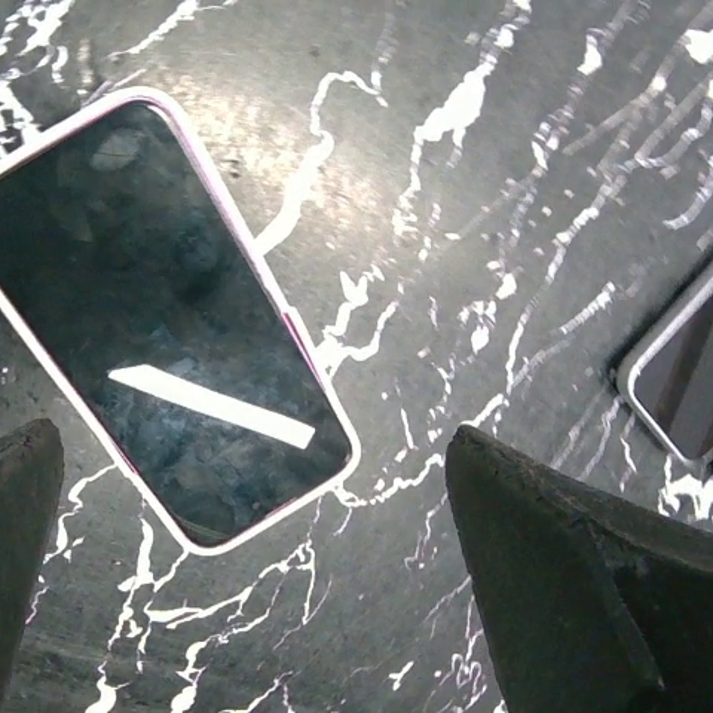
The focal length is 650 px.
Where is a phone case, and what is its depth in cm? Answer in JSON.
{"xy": [100, 107], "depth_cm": 18.0}
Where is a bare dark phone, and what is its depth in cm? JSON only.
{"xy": [100, 233], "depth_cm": 19.0}
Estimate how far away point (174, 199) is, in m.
0.192
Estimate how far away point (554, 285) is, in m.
0.247
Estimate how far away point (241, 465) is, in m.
0.227
